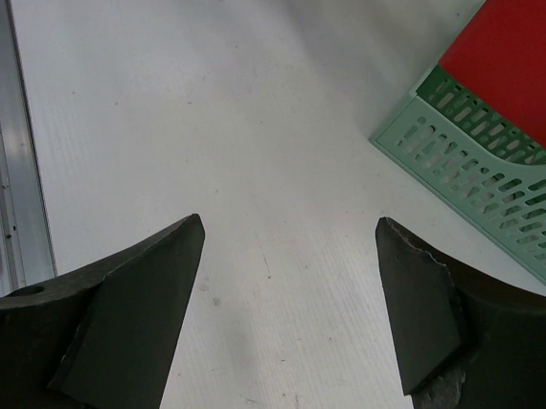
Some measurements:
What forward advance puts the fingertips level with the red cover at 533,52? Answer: 19.9 cm or so.
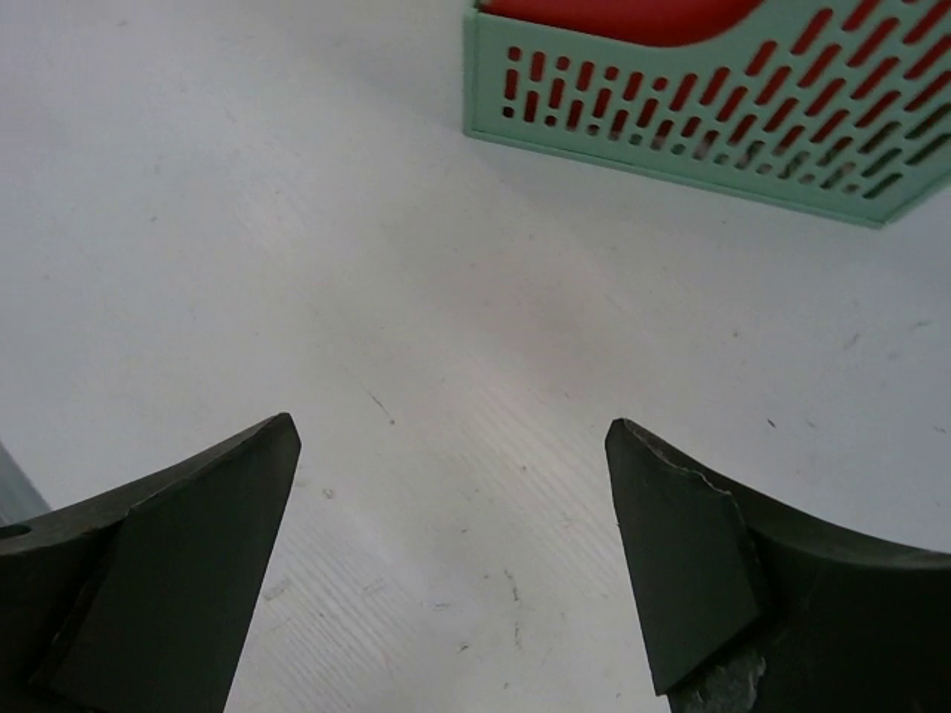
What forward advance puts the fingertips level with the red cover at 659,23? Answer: 19.6 cm or so.
